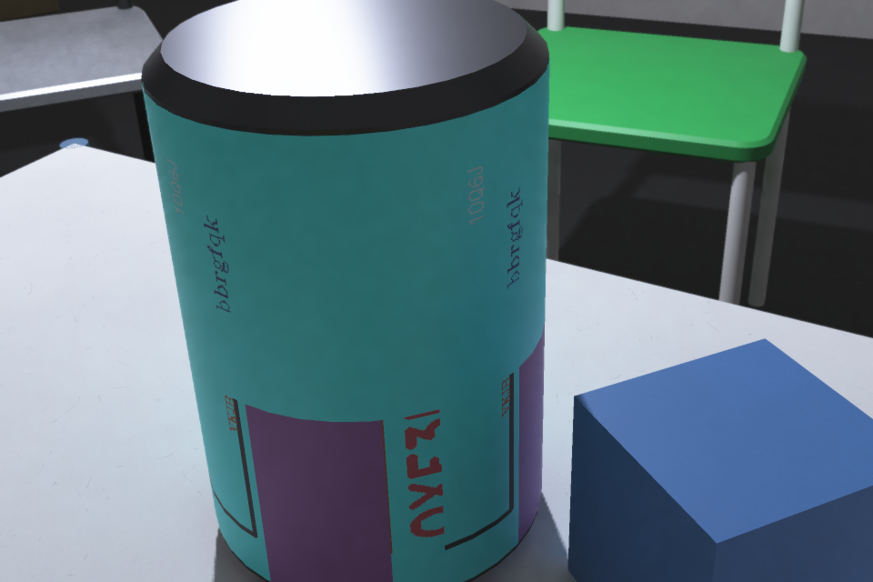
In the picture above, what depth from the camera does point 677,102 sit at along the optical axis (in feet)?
5.132

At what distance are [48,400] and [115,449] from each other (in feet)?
0.105

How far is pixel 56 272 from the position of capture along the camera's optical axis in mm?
359

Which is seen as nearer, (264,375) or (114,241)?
(264,375)

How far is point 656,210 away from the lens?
2305 millimetres

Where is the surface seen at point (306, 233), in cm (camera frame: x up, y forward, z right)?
(0.9, 18.3, -2.1)

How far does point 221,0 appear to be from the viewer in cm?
379.5

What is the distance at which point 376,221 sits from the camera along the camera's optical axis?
0.596 ft

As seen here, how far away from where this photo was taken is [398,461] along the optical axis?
0.679 ft

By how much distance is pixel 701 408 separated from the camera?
209 mm

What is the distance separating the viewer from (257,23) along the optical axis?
0.210 m

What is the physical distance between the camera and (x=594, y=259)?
213.2 centimetres

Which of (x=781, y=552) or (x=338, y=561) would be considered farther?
(x=338, y=561)

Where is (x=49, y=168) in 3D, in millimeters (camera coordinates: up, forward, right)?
(47, 431, -149)

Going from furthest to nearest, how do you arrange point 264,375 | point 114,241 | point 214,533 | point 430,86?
1. point 114,241
2. point 214,533
3. point 264,375
4. point 430,86

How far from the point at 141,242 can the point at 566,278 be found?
143mm

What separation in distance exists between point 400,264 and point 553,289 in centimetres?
15.8

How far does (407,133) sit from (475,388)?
0.177 ft

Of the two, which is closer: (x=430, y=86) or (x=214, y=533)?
(x=430, y=86)

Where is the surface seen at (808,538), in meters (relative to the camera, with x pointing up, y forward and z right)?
(-0.042, 0.188, 0.063)

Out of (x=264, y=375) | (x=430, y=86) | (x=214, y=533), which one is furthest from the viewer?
(x=214, y=533)

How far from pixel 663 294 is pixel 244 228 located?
17.9 centimetres

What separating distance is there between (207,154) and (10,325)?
177 millimetres
